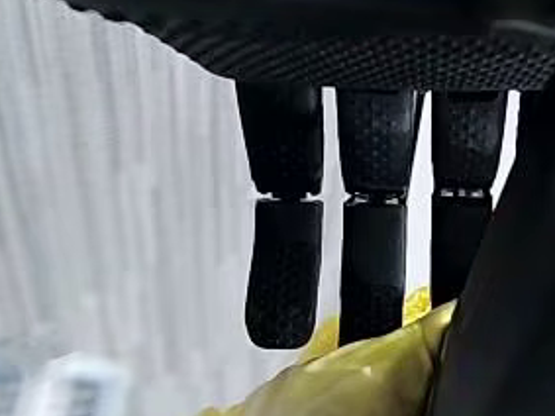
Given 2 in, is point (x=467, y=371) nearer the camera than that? Nope
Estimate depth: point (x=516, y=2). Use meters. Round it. I'd estimate 0.05 m.
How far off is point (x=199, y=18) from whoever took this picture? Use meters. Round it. It's about 0.07 m away.
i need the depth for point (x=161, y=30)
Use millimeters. It's roughly 73 mm from the lens.
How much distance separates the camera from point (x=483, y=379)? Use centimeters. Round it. Estimated at 7 cm.
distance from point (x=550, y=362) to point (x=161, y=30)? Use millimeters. Roughly 55 mm.
